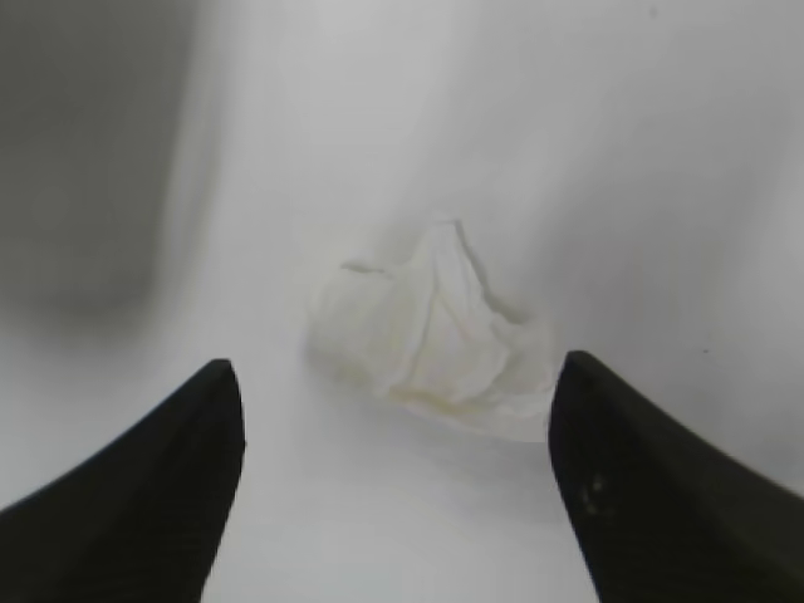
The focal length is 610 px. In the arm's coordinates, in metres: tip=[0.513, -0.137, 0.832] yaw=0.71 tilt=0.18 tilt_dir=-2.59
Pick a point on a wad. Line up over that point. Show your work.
Wad: at (435, 333)
Where the gripper would land: (425, 308)
Error right in the image: about 0.003 m
Error up in the image: about -0.007 m
Image right, in the arm's axes = (cos(yaw), sin(yaw)) = (cos(0.71), sin(0.71)) = (0.758, 0.652)
Image up, in the arm's axes = (-sin(yaw), cos(yaw)) = (-0.652, 0.758)
Move = error right * image right + error up * image up = 0.003 * (0.758, 0.652) + (-0.007) * (-0.652, 0.758) = (0.007, -0.003) m
Target = tip + move = (0.513, -0.137) + (0.007, -0.003) = (0.520, -0.140) m
Distance to move = sqrt(0.007^2 + (-0.003)^2) = 0.008 m
Lined up before moving (within 0.02 m)? 0.008 < 0.02, so yes
